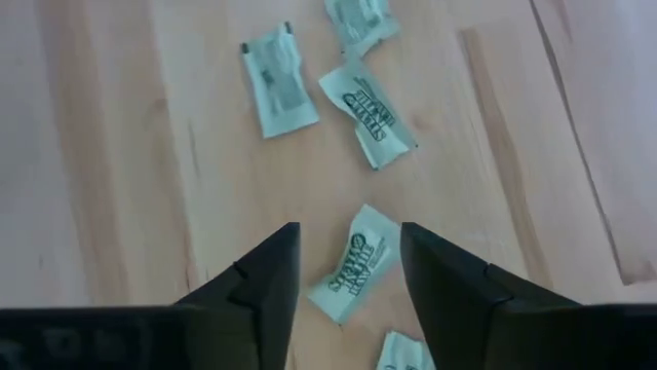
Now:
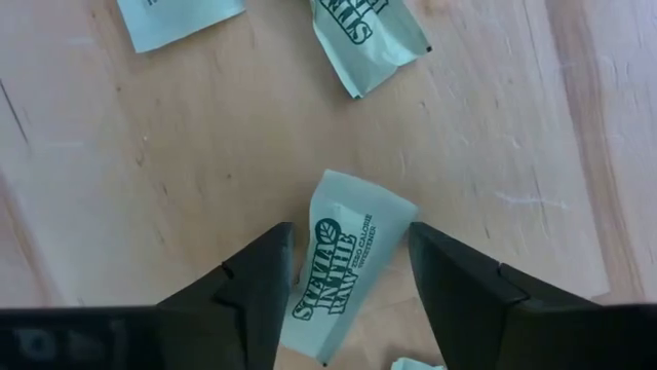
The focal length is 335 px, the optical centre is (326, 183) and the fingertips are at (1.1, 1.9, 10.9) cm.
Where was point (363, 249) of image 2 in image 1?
[376, 257]
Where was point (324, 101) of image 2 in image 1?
[358, 170]
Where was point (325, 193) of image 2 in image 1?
[360, 219]
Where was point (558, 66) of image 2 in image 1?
[494, 161]
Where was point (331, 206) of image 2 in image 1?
[362, 227]
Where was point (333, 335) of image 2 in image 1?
[349, 308]
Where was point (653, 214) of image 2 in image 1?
[561, 253]
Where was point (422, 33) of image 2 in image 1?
[413, 137]
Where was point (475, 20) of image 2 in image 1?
[443, 133]
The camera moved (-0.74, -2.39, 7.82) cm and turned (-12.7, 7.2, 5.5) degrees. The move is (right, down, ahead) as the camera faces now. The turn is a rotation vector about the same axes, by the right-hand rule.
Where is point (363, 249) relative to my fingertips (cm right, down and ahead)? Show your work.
In image 1: (376, 257)
Lens distortion: small
With the camera's turn undone = (376, 257) rotated by (12.7, -7.2, -5.5) degrees = (336, 178)
Shift in y = 178 - 249 = -71 px
Pixels from centre = 178 - 183 = -5 px
Depth = (focal length * move down - pixels from centre * move ahead) / shift = (335 * (-2.39) - (-5) * 7.82) / (-71) = (-800.65 - (-39.1)) / (-71) = -761.55 / (-71) = 10.7 cm
Right of the camera = (x - centre x) * depth / focal length = (363 - 326) * 10.7 / 335 = 1.2 cm
Down from the camera = (y - centre y) * depth / focal length = (249 - 183) * 10.7 / 335 = 2.1 cm
Offset = (right, down, depth) - fingertips = (1.2, 2.1, 10.7) - (1.1, 1.9, 10.9) = (0.1, 0.2, -0.2) cm
Would closing now pinch that exact spot? yes
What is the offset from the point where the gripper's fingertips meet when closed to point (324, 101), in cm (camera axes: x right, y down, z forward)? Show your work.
In image 1: (358, 170)
Lens distortion: small
With the camera's turn undone = (358, 170) rotated by (12.7, -7.2, -5.5) degrees = (311, 93)
Shift in x = 311 - 324 = -13 px
Pixels from centre = 311 - 326 = -15 px
Depth = (focal length * move right - pixels from centre * move ahead) / shift = (335 * (-0.74) - (-15) * 7.82) / (-13) = (-247.9 - (-117.3)) / (-13) = -130.6 / (-13) = 10.0 cm
Right of the camera = (x - centre x) * depth / focal length = (324 - 326) * 10.0 / 335 = -0.1 cm
Down from the camera = (y - centre y) * depth / focal length = (101 - 183) * 10.0 / 335 = -2.4 cm
Offset = (right, down, depth) - fingertips = (-0.1, -2.4, 10.0) - (1.1, 1.9, 10.9) = (-1.2, -4.3, -0.9) cm
Would closing now pinch that exact spot? no
